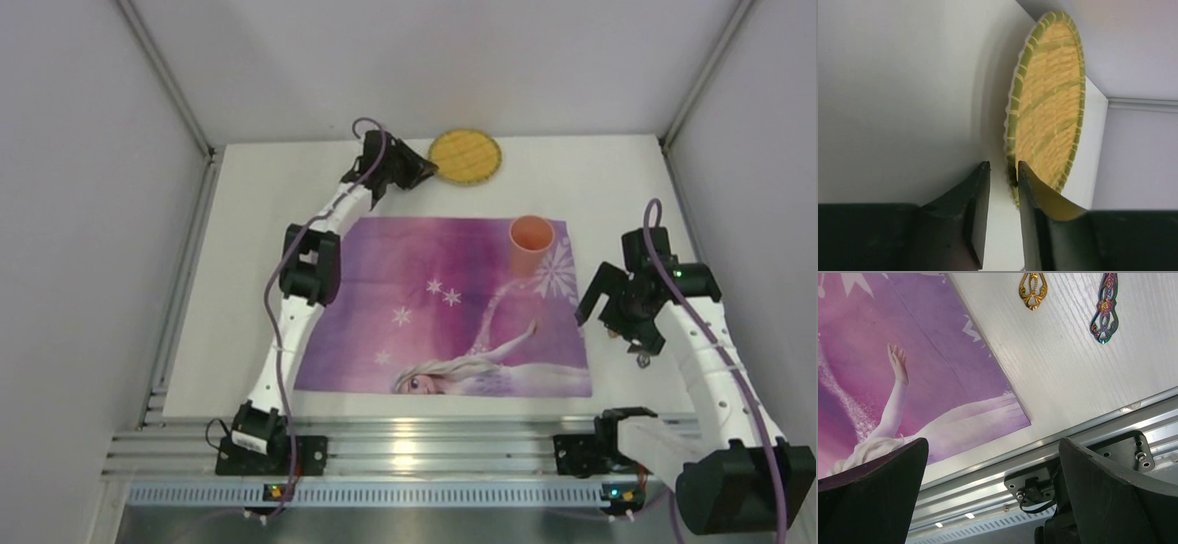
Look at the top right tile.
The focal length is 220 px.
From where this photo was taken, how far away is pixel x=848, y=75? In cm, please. roughly 7.1 cm
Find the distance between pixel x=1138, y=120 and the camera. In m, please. roughly 0.615 m
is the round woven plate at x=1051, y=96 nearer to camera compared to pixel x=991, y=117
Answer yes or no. no
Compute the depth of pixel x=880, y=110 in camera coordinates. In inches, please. roughly 3.2 in
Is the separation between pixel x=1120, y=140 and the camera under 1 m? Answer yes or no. yes
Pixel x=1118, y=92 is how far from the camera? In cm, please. roughly 52.9 cm
